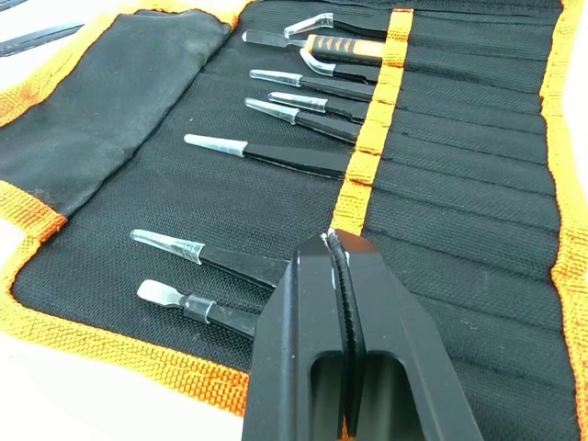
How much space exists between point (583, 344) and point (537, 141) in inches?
3.11

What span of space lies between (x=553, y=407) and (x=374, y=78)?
13.8 cm

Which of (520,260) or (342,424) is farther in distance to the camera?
(520,260)

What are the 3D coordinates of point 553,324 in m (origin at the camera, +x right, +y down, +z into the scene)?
(0.072, 0.030, 0.098)

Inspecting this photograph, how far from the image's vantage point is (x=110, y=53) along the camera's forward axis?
167mm

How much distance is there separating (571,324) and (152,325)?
116mm

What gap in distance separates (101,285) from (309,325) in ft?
0.26

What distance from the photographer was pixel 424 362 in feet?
0.19

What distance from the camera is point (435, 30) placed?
0.574 ft

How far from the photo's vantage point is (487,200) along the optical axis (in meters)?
0.12

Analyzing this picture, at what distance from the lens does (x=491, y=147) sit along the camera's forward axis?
0.14 metres

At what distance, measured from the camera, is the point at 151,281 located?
110 millimetres

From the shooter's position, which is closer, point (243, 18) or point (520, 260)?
point (520, 260)

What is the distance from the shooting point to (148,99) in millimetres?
161

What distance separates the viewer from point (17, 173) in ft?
0.43

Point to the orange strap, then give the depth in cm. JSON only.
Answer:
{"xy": [367, 148], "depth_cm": 13.8}

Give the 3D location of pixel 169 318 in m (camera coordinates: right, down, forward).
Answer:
(-0.036, 0.029, 0.103)

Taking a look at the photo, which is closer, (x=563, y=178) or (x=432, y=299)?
(x=432, y=299)
